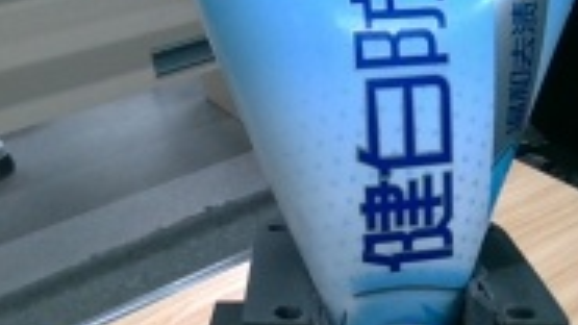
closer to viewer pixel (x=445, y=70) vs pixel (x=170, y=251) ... pixel (x=445, y=70)
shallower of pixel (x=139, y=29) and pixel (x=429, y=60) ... pixel (x=429, y=60)
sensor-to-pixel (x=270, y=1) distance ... 7.6cm
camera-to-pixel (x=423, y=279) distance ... 8.3cm
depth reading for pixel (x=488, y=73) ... 7.8cm
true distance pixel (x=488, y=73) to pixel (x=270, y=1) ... 2.6cm
